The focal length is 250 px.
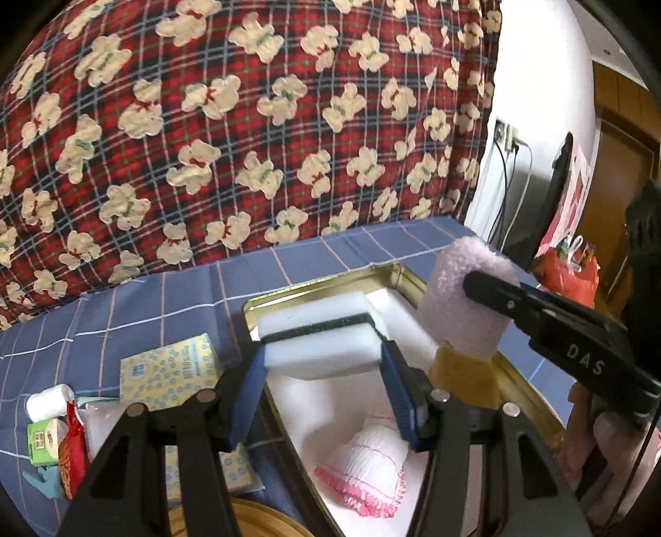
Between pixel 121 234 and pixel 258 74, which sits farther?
pixel 121 234

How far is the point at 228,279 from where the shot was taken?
0.337m

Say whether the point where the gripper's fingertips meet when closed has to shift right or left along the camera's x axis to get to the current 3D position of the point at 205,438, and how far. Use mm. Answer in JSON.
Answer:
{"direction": "left", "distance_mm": 33}

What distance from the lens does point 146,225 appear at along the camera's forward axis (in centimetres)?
28.2

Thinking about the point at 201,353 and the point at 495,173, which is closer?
the point at 201,353

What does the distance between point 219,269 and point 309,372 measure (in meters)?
0.293

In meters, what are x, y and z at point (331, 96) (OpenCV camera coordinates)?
(0.012, -0.279, 0.304)

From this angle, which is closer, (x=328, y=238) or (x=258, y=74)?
(x=258, y=74)

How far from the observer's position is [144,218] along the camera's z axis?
0.274 meters

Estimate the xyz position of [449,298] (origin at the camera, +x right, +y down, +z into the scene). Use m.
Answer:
(0.084, 0.011, 0.153)

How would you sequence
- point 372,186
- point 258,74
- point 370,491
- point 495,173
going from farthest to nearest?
point 495,173 > point 372,186 > point 258,74 > point 370,491

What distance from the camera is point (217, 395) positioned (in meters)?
0.077

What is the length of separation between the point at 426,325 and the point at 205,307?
256mm

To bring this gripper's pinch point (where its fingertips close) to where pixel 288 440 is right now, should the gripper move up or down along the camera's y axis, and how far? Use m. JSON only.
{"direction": "down", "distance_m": 0.064}

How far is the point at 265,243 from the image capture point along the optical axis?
0.417 metres

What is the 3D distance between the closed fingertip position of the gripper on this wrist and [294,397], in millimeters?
102

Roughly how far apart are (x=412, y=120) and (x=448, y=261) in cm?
36.4

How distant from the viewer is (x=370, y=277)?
304mm

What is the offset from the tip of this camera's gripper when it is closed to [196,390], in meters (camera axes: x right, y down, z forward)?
(-0.090, 0.042, 0.022)

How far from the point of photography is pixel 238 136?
11.02 inches

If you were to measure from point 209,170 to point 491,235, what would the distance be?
2.750 ft

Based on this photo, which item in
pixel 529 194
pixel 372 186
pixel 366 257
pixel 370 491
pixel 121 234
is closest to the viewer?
pixel 370 491

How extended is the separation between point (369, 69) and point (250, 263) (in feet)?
1.215

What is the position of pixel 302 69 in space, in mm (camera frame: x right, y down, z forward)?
(-29, -291, 252)

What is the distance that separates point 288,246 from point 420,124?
353 mm

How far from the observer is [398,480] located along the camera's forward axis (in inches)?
4.70

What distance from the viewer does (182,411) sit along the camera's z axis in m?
0.065
